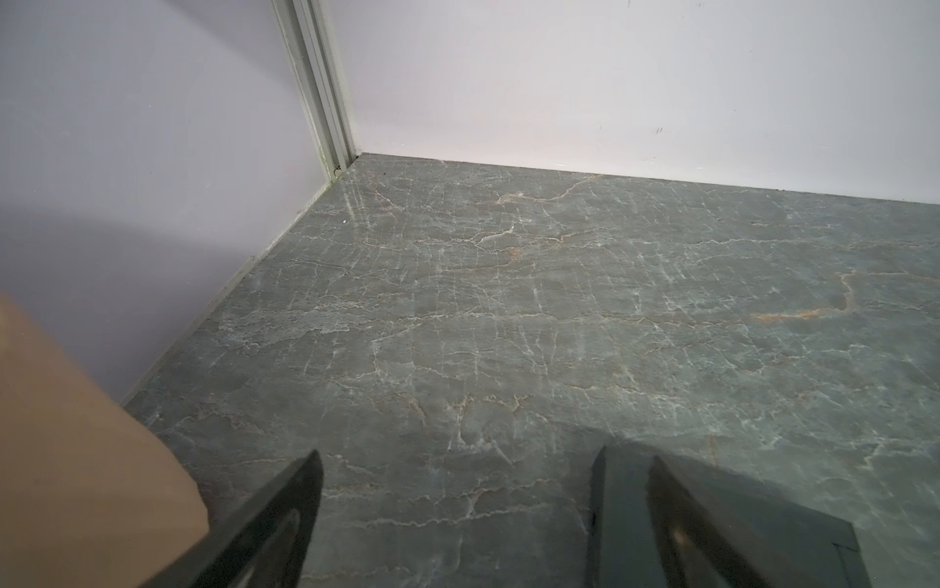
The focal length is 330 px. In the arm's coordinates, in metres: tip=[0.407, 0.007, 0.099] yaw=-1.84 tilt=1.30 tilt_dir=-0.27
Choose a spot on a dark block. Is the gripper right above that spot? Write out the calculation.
Dark block: at (793, 529)
Spot straight below the gripper: (473, 555)
Error right in the image: about 0.131 m
Error up in the image: about 0.001 m
Image right, in the arm's axes = (cos(yaw), sin(yaw)) = (cos(-1.84), sin(-1.84)) = (-0.266, -0.964)
Image up, in the arm's axes = (-sin(yaw), cos(yaw)) = (0.964, -0.266)
Move = error right * image right + error up * image up = 0.131 * (-0.266, -0.964) + 0.001 * (0.964, -0.266) = (-0.034, -0.127) m
Goal = tip + move = (0.407, 0.007) + (-0.034, -0.127) = (0.373, -0.120) m
Length of the move = sqrt((-0.034)^2 + (-0.127)^2) = 0.131 m
Lined up (within 0.02 m)? 0.131 >= 0.02, so no
